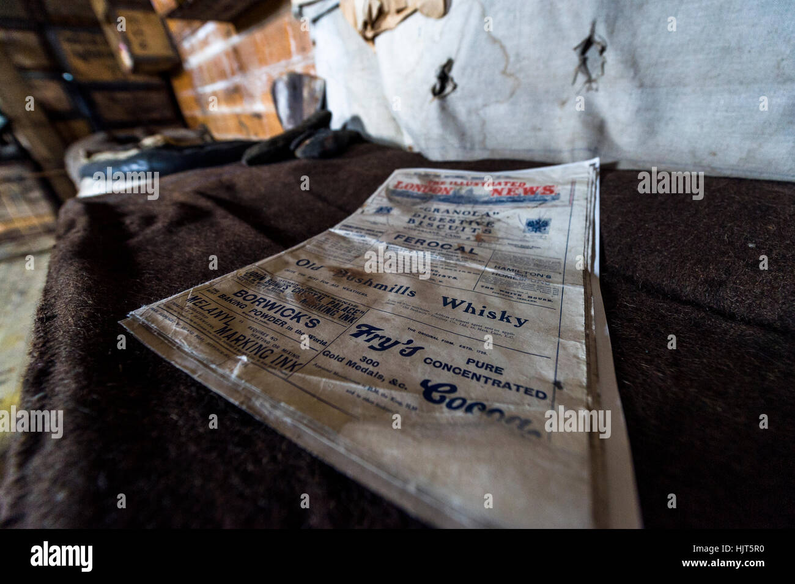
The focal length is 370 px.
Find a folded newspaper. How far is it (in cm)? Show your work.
Pixel: (432, 350)
Edges: (130, 314), (615, 389)
Span in pixels = sqrt((615 - 130)**2 + (389 - 314)**2) = 491 px
Actual span ~ 29.0 cm
Distance from the camera = focal length * actual span / span in pixels = 370 * 29.0 / 491 = 21.9 cm
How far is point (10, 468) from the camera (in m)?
0.169
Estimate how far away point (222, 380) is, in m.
0.200
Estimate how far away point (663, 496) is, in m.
0.161
